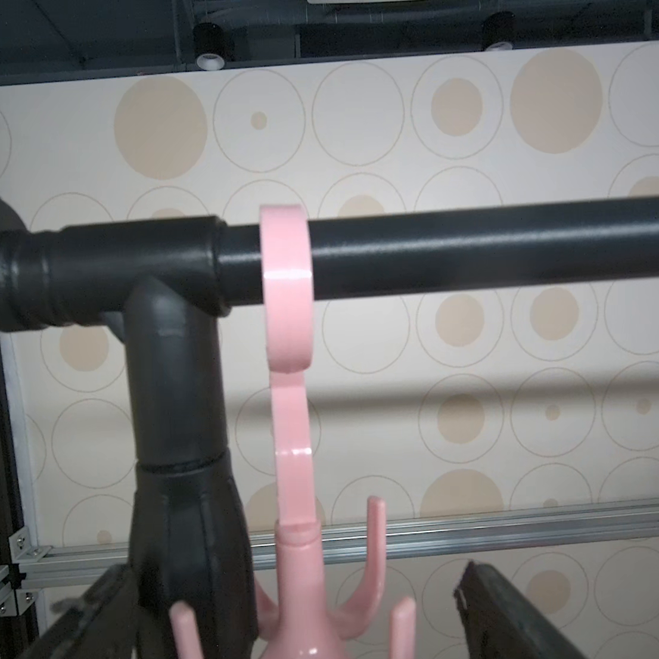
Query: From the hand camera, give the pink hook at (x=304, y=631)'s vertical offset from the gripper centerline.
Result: Down 0.5 inches.
